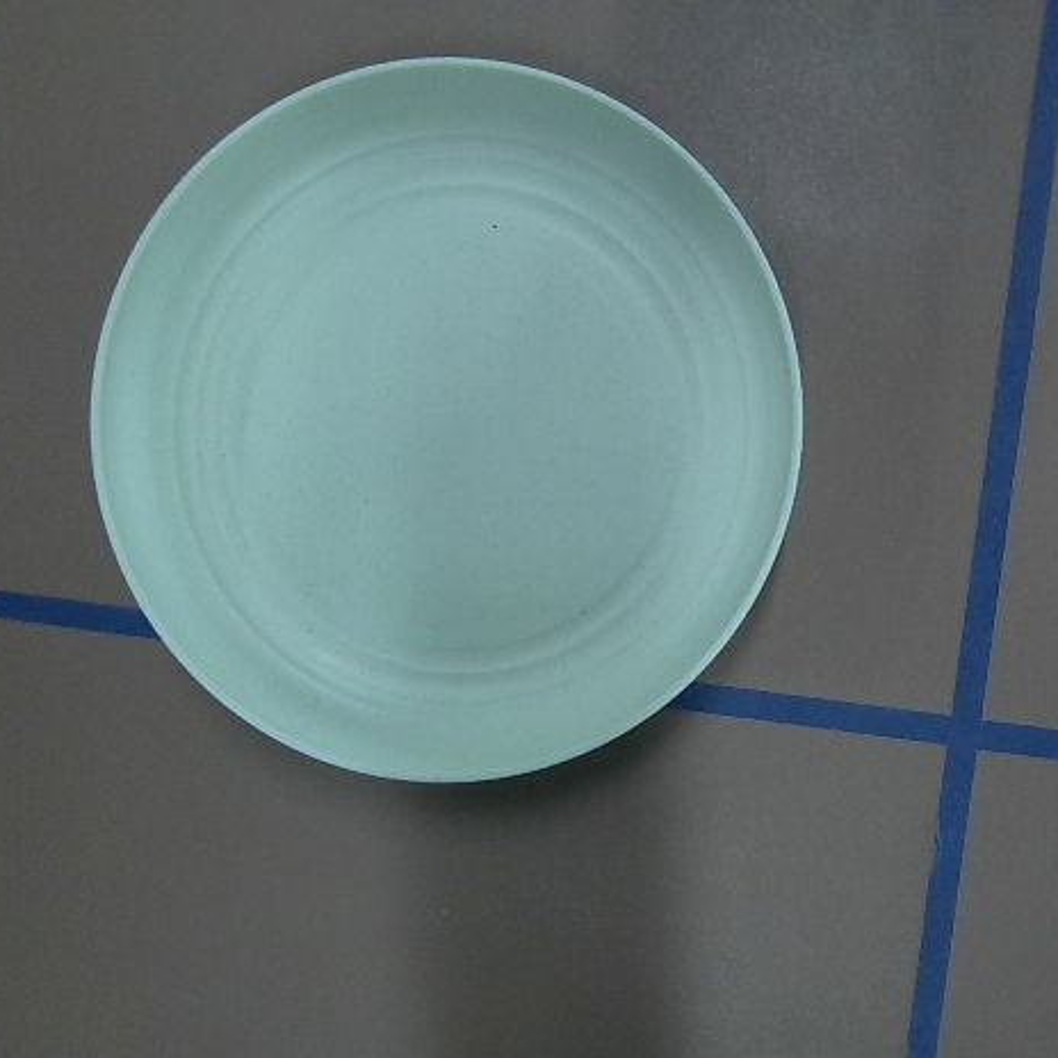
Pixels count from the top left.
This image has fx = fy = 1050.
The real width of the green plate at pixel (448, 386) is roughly 229 mm.
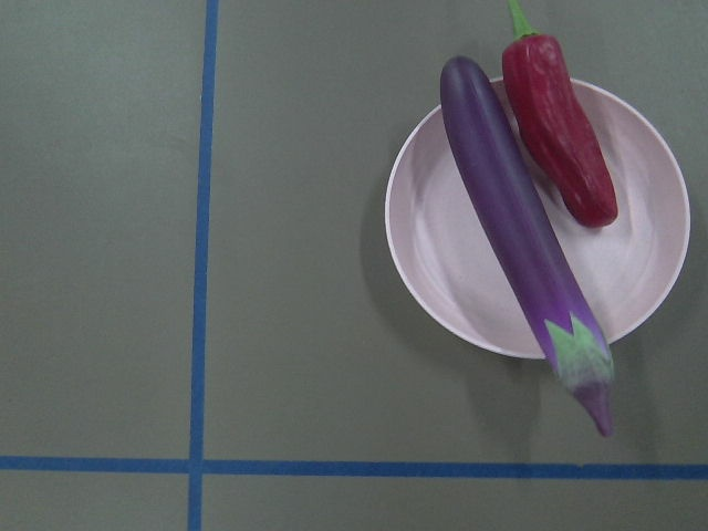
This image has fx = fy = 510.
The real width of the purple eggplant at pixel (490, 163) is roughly 38 mm.
